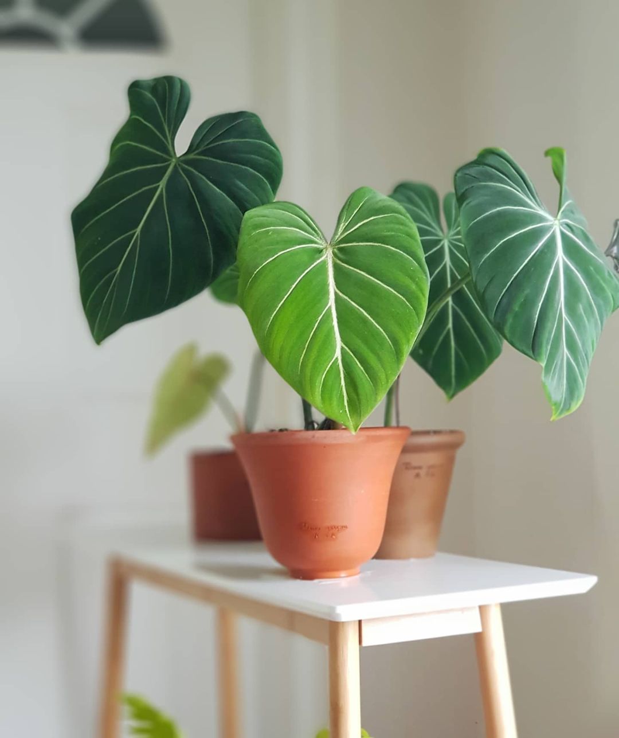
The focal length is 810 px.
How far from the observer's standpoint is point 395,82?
4.10 ft

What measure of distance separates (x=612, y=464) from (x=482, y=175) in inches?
13.5

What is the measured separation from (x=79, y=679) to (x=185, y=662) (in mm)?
219

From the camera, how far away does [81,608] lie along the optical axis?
1.67 m

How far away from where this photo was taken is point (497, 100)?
3.37 feet

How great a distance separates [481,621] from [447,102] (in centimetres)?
71

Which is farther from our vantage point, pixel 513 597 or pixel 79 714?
pixel 79 714

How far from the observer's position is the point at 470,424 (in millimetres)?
1005

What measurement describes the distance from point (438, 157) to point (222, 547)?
2.13ft

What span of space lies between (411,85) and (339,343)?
0.73 meters

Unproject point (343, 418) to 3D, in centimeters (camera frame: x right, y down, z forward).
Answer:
(3, 4, 61)

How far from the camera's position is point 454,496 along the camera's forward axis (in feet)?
3.23

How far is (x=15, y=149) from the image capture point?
164 cm

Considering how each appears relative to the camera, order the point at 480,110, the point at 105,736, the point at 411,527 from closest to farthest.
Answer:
1. the point at 411,527
2. the point at 480,110
3. the point at 105,736

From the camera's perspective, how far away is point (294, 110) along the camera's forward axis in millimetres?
1626

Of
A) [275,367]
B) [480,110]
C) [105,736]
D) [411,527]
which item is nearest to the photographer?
[275,367]

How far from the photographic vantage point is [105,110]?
5.53 feet

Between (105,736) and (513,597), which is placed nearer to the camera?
(513,597)

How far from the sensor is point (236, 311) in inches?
71.1

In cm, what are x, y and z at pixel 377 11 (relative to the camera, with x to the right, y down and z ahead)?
(11, -57, 130)

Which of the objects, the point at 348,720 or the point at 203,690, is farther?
the point at 203,690

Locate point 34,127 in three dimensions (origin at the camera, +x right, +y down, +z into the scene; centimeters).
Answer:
(-56, -49, 165)

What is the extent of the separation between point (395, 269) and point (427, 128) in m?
0.60
